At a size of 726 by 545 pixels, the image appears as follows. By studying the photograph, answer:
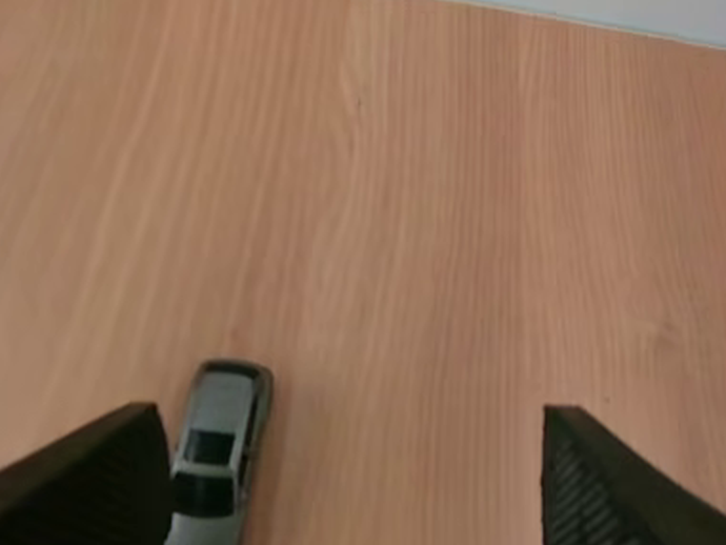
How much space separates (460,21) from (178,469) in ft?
0.81

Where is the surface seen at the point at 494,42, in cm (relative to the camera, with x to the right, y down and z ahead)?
(6.5, -11.3, 35.4)

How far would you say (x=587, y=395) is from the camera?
10.85 inches

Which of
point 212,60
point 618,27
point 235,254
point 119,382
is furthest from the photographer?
point 618,27

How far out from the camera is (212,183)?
30.1cm

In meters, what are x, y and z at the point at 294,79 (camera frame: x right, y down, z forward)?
(-0.030, -0.086, 0.330)

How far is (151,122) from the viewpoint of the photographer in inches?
12.25

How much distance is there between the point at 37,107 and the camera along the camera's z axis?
0.31 meters

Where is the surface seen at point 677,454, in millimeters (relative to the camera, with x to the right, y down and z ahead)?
(117, 68, 268)

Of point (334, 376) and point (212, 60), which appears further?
point (212, 60)

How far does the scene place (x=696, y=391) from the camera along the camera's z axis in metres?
0.28

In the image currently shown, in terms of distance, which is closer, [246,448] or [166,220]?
[246,448]

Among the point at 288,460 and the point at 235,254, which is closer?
the point at 288,460

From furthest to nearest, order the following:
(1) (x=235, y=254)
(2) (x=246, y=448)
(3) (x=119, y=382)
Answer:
1. (1) (x=235, y=254)
2. (3) (x=119, y=382)
3. (2) (x=246, y=448)

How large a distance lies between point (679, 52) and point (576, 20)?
0.06 meters

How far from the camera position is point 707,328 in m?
0.29

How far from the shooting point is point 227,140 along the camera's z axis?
1.021ft

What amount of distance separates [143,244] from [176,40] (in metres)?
0.10

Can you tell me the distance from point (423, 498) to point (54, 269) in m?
0.15

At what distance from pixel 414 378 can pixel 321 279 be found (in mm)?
52

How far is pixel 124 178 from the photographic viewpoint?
29.8cm

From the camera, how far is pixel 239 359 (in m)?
0.27

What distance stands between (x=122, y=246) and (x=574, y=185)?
7.40 inches
